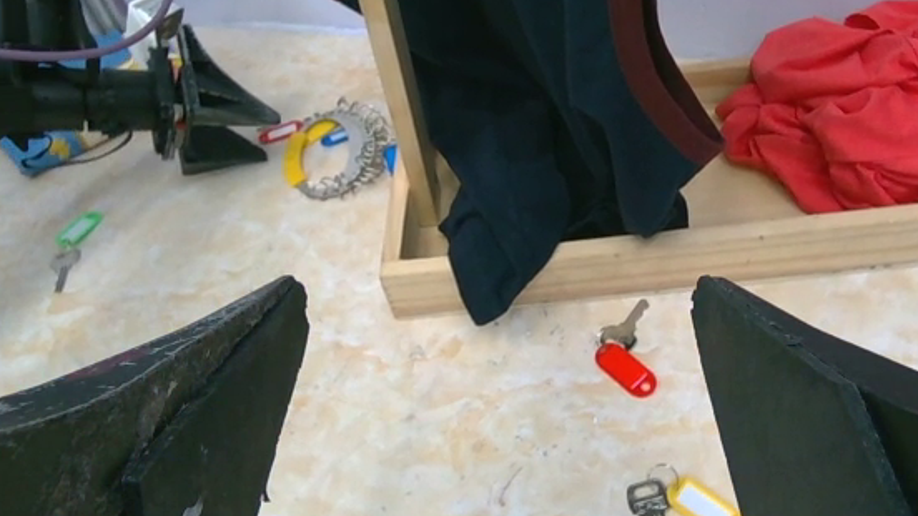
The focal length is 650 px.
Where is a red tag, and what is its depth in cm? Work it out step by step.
Position in the image: (614, 360)
Edge pixels: (599, 347), (652, 392)
Span in the image = √((652 − 599)² + (392 − 347)²) = 70 px
Real span ≈ 4.7 cm
Distance from the camera = focal length × real span / span in the image = 650 × 4.7 / 70 = 43.6 cm
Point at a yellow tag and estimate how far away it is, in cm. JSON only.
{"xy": [692, 501], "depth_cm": 37.8}
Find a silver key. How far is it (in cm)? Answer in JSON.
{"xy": [647, 498], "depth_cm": 38.4}
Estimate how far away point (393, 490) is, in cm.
40.5
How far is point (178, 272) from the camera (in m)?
0.56
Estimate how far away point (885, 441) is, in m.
0.07
